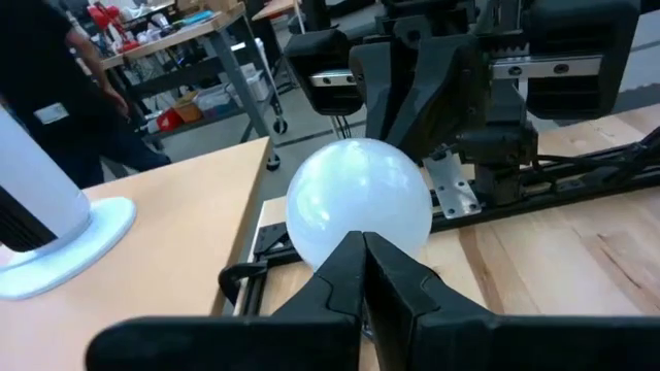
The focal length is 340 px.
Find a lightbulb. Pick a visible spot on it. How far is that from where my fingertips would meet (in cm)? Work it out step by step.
Where the fingertips would meet: at (363, 246), depth ~ 11.0 cm
Lightbulb: at (358, 190), depth ~ 13.4 cm
Forward = object depth - fingertip depth = 13.4 - 11.0 = 2.4 cm
Right of the fingertips ~ 0.0 cm
Down from the fingertips ~ -1.8 cm
Straight-line distance = sqrt(forward**2 + right**2 + down**2) = sqrt(2.4**2 + 0.0**2 + (-1.8)**2) = 3.0 cm
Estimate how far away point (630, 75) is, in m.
1.98
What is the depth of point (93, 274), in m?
0.64
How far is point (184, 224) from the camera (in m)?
0.69
